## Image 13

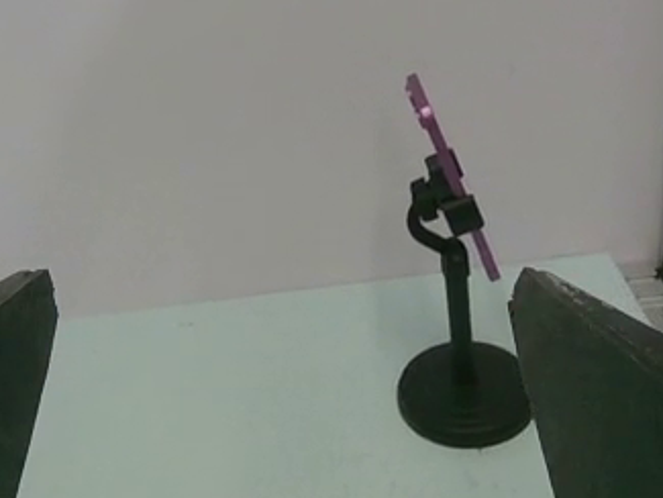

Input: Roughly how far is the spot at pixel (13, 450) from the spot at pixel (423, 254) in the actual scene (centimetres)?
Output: Around 70.0 centimetres
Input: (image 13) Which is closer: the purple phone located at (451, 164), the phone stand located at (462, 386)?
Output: The purple phone
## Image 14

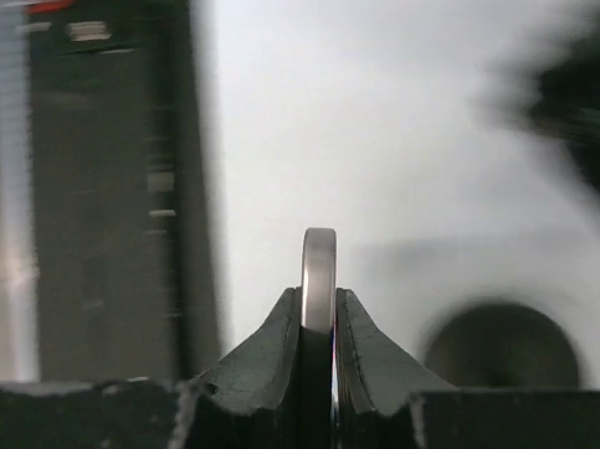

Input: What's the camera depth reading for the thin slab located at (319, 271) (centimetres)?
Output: Around 11.7 centimetres
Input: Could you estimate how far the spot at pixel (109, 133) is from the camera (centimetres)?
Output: Around 39.1 centimetres
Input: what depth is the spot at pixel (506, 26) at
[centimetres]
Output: Around 34.5 centimetres
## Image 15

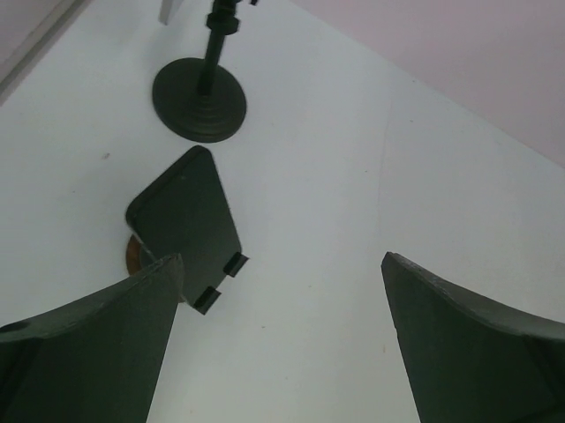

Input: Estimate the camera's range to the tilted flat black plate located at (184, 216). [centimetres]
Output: Around 23.9 centimetres
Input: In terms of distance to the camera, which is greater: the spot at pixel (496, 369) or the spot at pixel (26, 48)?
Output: The spot at pixel (26, 48)
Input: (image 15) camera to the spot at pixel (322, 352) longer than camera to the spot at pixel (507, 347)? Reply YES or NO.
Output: YES
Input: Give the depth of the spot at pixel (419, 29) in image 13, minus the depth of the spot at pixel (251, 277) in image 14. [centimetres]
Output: 32.0 centimetres
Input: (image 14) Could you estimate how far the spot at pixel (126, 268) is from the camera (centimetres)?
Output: Around 38.1 centimetres
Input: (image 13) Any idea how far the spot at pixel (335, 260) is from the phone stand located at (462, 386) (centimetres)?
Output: Around 20.8 centimetres
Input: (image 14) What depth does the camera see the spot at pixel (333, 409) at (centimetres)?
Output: Around 10.7 centimetres
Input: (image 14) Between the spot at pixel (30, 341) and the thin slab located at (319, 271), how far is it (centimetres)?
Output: Around 36.1 centimetres
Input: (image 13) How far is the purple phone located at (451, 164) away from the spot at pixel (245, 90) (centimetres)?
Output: Around 26.5 centimetres
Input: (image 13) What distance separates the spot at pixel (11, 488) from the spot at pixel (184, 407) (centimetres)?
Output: Around 59.4 centimetres
